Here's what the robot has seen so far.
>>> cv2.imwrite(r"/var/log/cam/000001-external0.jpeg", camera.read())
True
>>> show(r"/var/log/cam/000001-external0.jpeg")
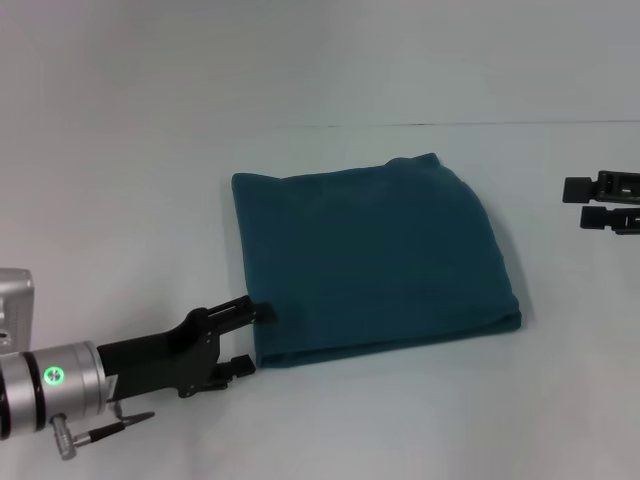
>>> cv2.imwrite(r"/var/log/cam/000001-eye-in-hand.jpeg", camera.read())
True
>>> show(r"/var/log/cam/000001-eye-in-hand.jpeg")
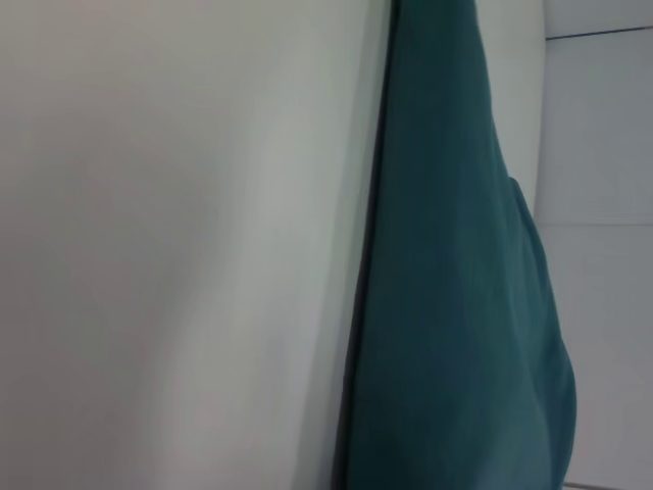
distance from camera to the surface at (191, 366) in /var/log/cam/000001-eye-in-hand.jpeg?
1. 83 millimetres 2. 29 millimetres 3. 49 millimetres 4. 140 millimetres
4.

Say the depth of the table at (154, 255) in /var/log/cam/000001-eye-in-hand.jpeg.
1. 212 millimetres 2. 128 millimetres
2.

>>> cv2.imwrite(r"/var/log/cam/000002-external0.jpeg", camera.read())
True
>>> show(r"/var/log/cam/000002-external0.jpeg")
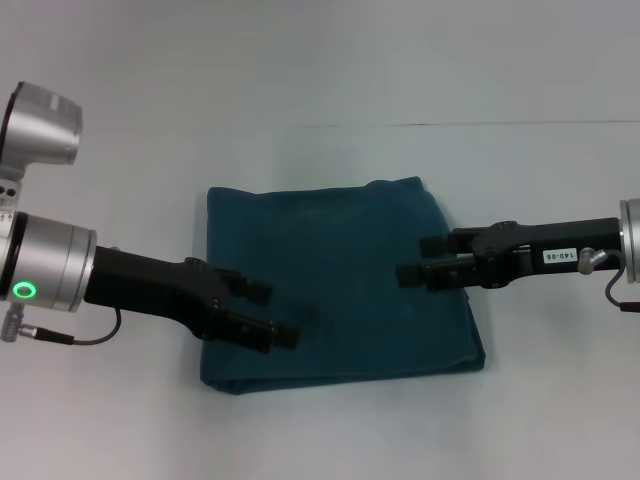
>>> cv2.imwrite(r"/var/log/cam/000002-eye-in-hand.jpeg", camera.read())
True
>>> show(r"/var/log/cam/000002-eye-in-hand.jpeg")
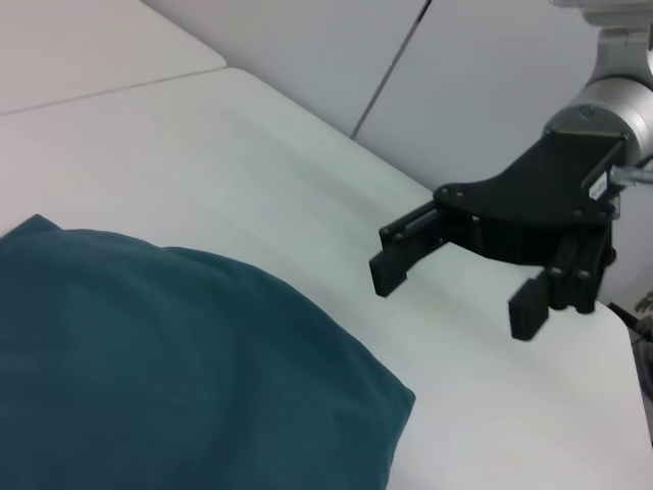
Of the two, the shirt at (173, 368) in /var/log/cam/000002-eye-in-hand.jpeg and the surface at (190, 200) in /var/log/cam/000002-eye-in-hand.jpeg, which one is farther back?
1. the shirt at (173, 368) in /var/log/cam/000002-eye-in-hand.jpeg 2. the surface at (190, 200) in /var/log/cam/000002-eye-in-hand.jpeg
2.

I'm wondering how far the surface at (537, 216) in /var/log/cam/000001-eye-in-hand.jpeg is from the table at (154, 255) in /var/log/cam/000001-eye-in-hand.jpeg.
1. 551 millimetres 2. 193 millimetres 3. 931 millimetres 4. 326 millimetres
3.

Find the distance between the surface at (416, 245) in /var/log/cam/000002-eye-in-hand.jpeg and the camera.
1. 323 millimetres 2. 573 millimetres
1.

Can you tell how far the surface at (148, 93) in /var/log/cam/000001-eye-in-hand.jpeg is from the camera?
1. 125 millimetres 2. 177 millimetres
1.

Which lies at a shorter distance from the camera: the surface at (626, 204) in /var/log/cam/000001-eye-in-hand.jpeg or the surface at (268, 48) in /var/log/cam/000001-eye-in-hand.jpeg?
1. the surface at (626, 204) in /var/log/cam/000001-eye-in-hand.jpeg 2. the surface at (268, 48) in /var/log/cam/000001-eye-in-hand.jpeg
2.

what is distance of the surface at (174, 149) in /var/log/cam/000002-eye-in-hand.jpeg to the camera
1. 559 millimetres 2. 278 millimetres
1.

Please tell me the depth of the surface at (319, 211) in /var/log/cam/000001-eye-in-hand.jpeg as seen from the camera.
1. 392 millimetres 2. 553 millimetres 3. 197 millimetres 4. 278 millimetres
3.

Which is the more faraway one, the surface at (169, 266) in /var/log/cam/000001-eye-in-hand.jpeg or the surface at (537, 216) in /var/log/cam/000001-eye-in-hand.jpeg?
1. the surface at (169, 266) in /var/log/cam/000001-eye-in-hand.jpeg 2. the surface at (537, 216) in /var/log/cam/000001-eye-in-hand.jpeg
2.

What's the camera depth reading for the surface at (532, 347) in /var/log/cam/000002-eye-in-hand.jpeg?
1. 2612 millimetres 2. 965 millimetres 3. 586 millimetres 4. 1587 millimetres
3.

